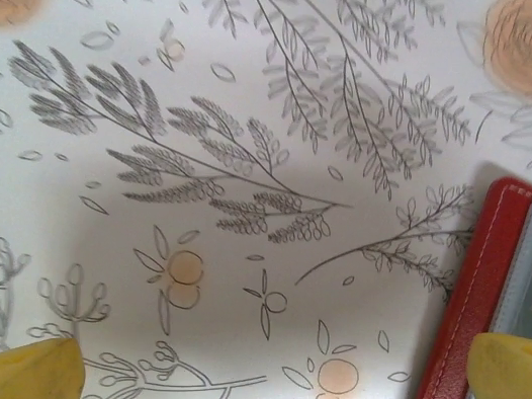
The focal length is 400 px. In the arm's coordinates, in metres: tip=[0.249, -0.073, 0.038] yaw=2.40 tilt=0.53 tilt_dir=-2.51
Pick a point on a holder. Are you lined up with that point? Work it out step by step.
Holder: pixel (463, 310)
Going straight down, the gripper lands at: (266, 327)
Offset right in the picture ≈ 0.061 m
Offset up in the picture ≈ 0.004 m
Picture right, in the arm's axes = (cos(yaw), sin(yaw)) = (cos(2.40), sin(2.40)) = (-0.737, 0.675)
Picture up, in the arm's axes = (-sin(yaw), cos(yaw)) = (-0.675, -0.737)
Move = offset right * picture right + offset up * picture up = 0.061 * (-0.737, 0.675) + 0.004 * (-0.675, -0.737) = (-0.048, 0.038) m
Goal = tip + move = (0.249, -0.073) + (-0.048, 0.038) = (0.201, -0.035) m
Length of the move = sqrt((-0.048)^2 + 0.038^2) = 0.061 m
Lined up (within 0.02 m)? 0.061 >= 0.02, so no
